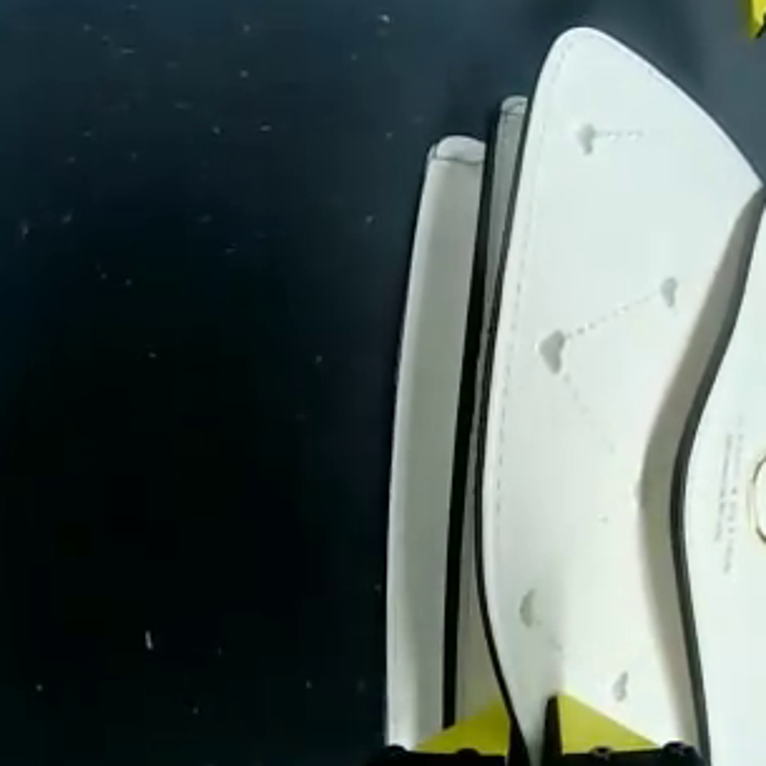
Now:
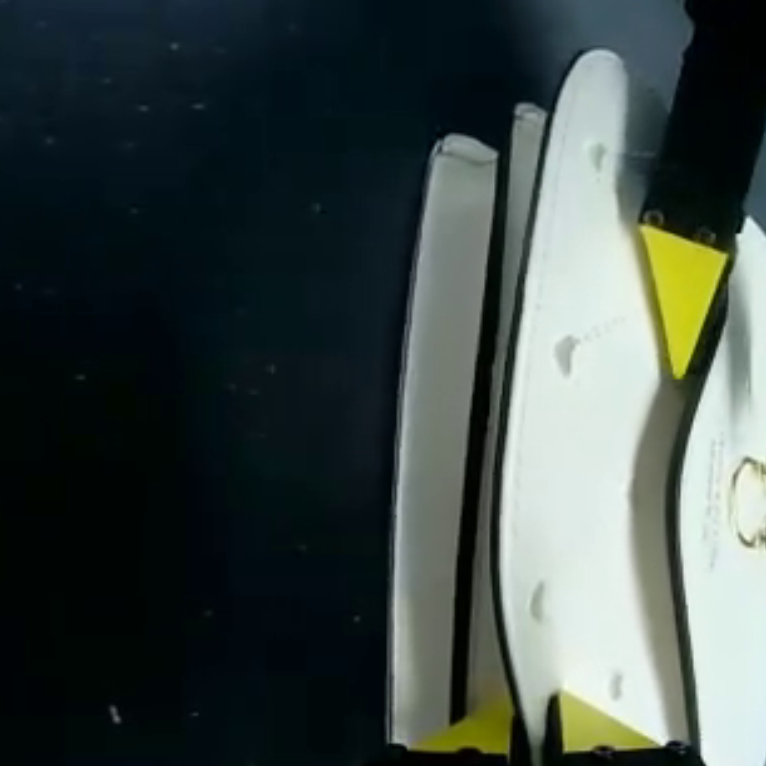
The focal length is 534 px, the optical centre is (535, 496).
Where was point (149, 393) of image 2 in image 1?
[210, 372]
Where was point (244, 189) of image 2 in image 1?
[304, 203]
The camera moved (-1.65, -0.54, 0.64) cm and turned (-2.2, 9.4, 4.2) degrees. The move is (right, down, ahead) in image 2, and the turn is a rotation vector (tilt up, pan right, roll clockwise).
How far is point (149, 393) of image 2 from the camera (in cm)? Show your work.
In image 1: (210, 372)
Lens distortion: too large to triangulate
Depth ≈ 7.4 cm
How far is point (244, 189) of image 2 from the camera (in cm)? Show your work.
In image 1: (304, 203)
Lens distortion: too large to triangulate
Depth ≈ 8.5 cm
